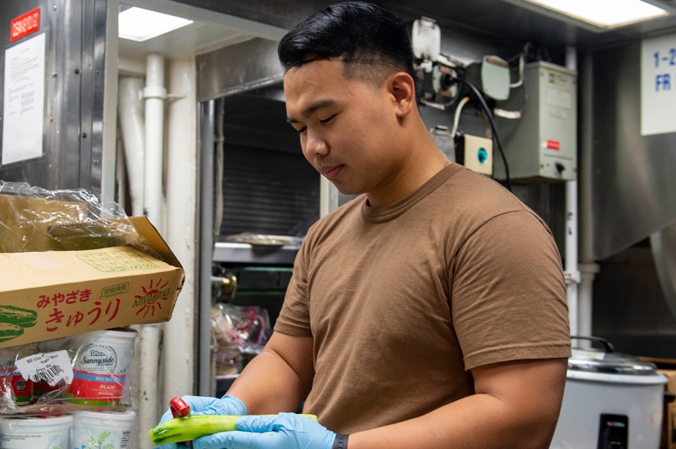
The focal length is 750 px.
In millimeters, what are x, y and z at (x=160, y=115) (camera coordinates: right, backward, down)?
(-653, -2750, -400)

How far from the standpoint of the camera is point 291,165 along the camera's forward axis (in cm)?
420

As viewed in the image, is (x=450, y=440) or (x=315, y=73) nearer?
(x=450, y=440)

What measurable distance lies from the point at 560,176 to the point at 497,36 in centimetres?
65

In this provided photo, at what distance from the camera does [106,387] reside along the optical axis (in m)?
1.39

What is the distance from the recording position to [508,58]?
3305 millimetres

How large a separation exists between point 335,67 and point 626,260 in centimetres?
250

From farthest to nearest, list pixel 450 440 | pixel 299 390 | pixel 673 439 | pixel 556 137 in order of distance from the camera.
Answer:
pixel 556 137, pixel 673 439, pixel 299 390, pixel 450 440

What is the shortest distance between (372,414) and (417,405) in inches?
3.8

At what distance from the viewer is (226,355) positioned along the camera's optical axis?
10.4ft

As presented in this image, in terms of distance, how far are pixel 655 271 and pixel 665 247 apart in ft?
0.81

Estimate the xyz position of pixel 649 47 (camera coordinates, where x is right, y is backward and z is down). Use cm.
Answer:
(131, -321, -74)

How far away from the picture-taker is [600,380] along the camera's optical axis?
2264mm

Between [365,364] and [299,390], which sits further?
[299,390]

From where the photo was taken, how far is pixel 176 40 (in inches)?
108

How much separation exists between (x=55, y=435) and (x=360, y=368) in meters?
0.55

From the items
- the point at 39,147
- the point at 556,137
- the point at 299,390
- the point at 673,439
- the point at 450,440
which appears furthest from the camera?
the point at 556,137

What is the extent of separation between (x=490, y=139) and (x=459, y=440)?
84.1 inches

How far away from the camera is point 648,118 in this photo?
10.4ft

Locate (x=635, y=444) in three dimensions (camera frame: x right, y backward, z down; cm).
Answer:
(88, -225, 65)

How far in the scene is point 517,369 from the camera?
3.82 ft

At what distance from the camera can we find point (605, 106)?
3393mm

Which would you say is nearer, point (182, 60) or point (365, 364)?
point (365, 364)
